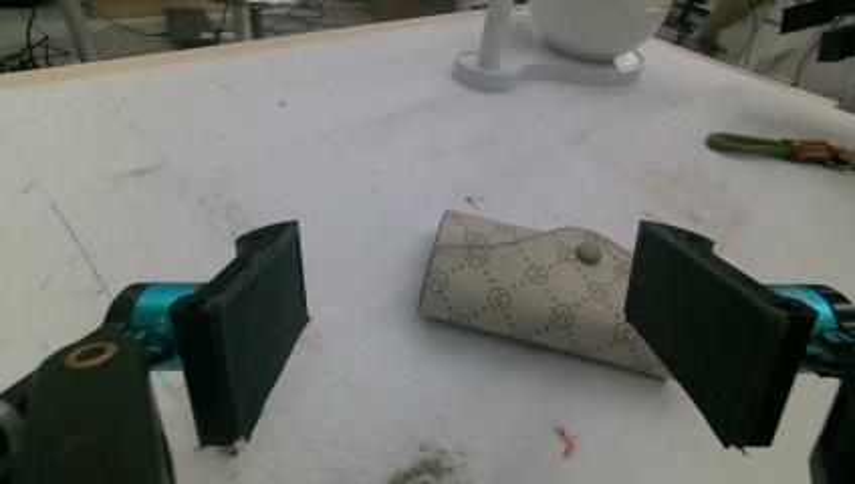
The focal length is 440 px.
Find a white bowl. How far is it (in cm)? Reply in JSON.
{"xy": [591, 29], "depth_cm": 39.3}
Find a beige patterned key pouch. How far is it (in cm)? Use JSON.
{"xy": [529, 285], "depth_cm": 17.0}
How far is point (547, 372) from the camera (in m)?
0.175
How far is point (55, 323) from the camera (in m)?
0.160
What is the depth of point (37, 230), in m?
0.191
